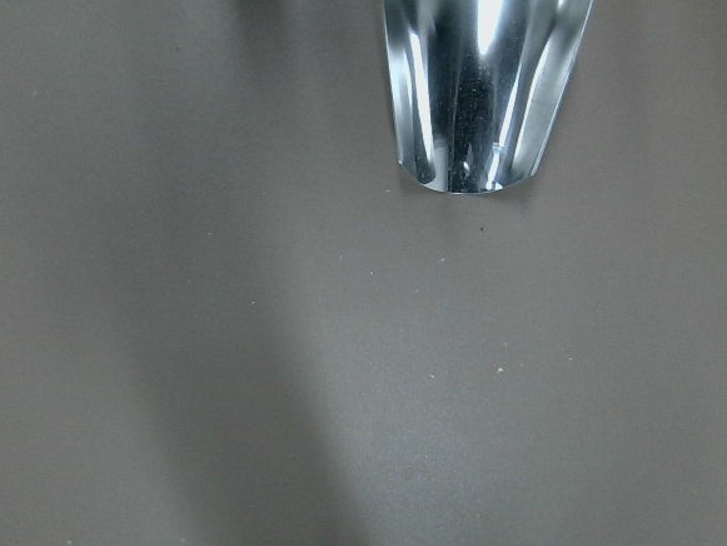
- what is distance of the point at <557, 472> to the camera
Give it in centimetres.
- Maybe 33.1 cm.
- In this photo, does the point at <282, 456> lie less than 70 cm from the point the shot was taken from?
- yes
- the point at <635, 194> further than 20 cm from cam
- yes
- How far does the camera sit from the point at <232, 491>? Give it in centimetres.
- Its depth is about 33.2 cm.
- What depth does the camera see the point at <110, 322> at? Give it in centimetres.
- Roughly 32.0 cm from the viewpoint.
